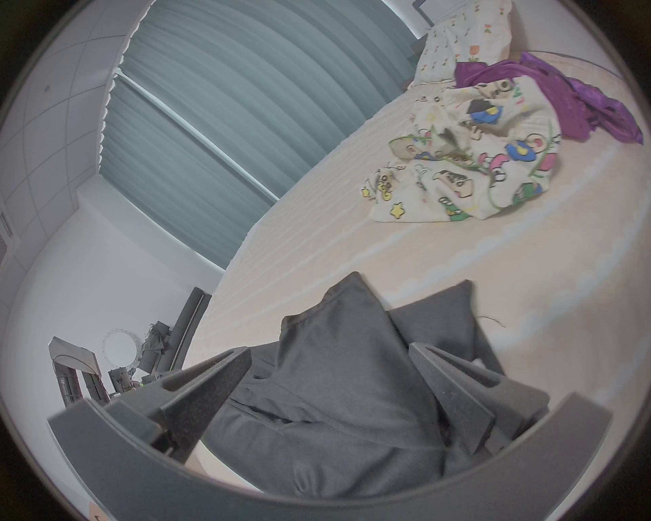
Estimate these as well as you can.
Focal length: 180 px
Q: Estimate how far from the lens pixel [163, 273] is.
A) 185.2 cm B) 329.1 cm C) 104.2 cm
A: A) 185.2 cm
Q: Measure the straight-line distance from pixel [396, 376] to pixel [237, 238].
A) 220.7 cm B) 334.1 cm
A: A) 220.7 cm
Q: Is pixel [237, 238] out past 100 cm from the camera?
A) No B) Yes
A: B) Yes
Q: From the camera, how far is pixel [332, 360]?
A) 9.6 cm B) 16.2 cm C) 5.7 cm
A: B) 16.2 cm
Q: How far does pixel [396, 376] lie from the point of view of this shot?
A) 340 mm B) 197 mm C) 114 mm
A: C) 114 mm
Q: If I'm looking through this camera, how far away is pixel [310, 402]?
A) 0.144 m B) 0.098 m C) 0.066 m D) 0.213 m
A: A) 0.144 m
